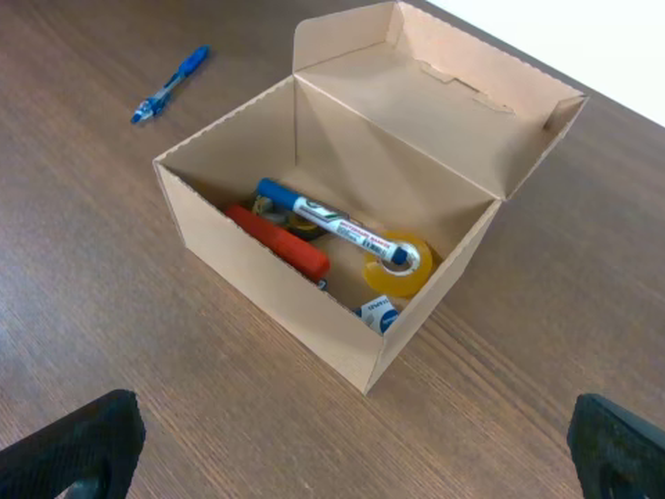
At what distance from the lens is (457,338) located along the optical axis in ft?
1.136

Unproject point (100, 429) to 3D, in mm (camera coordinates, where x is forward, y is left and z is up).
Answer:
(82, 41, -32)

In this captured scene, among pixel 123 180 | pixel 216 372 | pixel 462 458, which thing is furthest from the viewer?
pixel 123 180

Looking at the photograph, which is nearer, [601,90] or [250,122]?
[250,122]

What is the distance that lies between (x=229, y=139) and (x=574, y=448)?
0.305 meters

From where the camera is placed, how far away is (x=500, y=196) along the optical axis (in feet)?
0.975

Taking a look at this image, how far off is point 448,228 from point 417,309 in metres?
0.090

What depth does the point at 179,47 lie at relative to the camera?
53.4cm

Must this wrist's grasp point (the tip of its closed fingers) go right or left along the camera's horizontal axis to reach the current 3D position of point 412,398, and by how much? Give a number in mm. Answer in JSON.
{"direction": "right", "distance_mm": 52}

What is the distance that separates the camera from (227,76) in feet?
1.669

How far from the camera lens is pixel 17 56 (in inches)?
20.05

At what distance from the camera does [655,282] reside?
384 mm

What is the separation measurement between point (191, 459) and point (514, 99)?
37.3 cm

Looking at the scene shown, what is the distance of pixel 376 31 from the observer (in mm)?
407

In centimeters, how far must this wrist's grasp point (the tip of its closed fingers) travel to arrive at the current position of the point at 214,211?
21.1

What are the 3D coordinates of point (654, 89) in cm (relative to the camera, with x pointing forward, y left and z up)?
(49.8, -37.6, 18.7)

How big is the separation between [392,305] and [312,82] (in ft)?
0.611

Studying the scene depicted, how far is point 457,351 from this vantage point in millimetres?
340

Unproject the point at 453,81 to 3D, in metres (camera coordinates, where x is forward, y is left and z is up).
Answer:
(0.404, -0.111, 0.154)

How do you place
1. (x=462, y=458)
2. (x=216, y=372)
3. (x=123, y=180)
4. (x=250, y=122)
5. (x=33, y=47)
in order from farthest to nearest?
(x=33, y=47) → (x=123, y=180) → (x=250, y=122) → (x=216, y=372) → (x=462, y=458)

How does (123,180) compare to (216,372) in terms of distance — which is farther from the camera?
(123,180)

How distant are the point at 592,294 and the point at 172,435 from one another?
34.7 centimetres

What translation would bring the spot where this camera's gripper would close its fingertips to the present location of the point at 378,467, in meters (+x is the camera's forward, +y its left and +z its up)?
(0.199, -0.026, -0.109)

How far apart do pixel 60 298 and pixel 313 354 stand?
198 mm

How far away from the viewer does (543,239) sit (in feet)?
1.328

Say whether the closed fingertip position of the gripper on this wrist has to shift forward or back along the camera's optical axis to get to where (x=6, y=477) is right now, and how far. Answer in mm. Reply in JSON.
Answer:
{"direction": "back", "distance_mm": 32}

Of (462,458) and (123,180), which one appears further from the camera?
(123,180)
